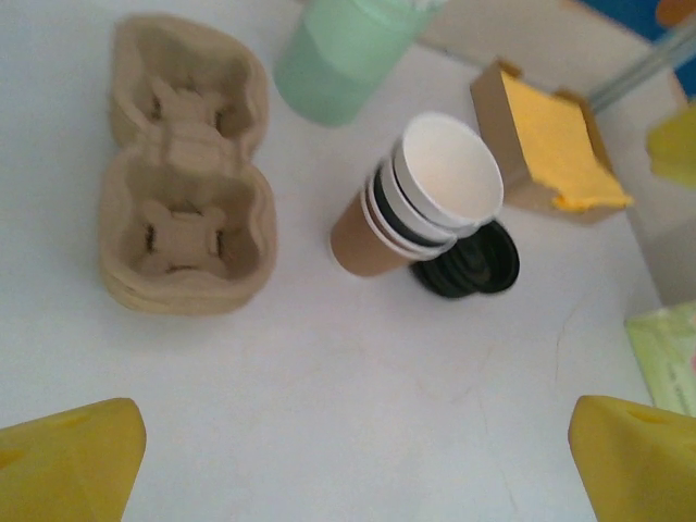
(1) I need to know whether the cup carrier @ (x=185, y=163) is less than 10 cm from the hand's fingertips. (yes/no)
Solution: no
